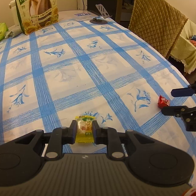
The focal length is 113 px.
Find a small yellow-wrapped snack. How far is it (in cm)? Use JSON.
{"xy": [84, 130], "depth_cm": 13.8}
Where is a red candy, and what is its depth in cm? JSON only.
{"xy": [163, 102], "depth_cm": 18.0}
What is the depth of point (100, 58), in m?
0.278
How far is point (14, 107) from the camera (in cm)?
19.6
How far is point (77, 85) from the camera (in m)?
0.226
